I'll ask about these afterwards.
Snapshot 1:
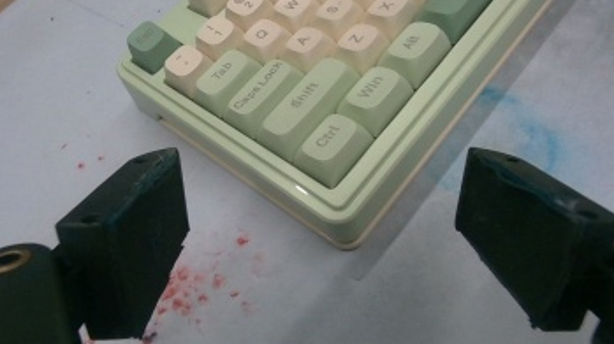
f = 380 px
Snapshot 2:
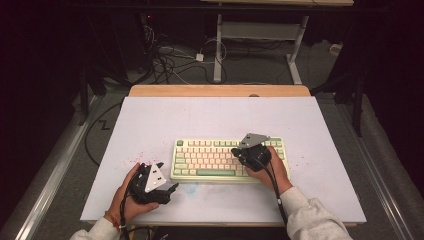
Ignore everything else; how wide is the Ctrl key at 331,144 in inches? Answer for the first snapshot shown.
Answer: Around 0.9 in.
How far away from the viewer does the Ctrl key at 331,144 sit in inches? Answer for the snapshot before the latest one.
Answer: Around 4.8 in.
